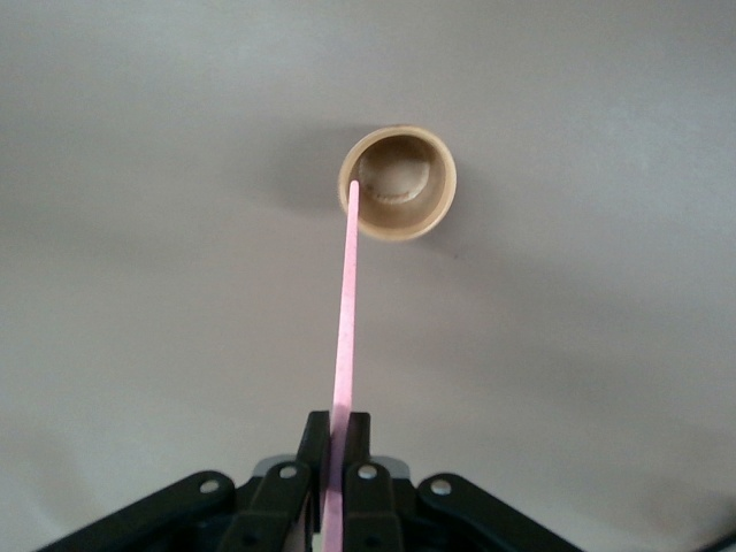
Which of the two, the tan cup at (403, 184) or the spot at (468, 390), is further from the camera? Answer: I think the spot at (468, 390).
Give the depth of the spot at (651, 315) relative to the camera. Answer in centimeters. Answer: Depth: 47.4 cm.
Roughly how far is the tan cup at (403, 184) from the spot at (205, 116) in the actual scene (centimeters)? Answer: They're about 19.8 cm apart.
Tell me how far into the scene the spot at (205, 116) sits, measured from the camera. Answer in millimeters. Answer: Maybe 420 mm.
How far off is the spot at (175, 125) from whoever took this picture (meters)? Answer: It's roughly 0.423 m from the lens.
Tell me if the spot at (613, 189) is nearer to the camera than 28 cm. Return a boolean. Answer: false
